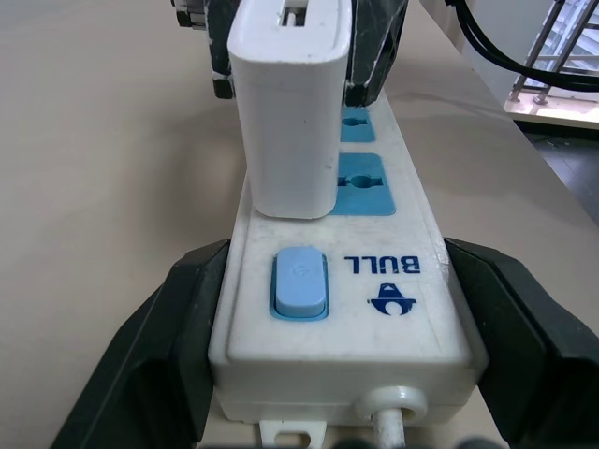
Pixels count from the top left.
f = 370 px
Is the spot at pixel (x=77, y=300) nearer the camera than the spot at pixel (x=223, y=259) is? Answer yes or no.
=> no
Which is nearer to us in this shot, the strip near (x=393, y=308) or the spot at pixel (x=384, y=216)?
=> the strip near (x=393, y=308)
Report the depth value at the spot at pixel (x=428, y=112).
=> 0.234 metres
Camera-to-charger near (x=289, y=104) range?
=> 0.075 metres
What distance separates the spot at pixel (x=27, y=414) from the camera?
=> 0.091 metres
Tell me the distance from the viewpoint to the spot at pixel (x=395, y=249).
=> 0.094 metres
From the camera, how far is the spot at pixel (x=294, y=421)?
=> 0.090 metres
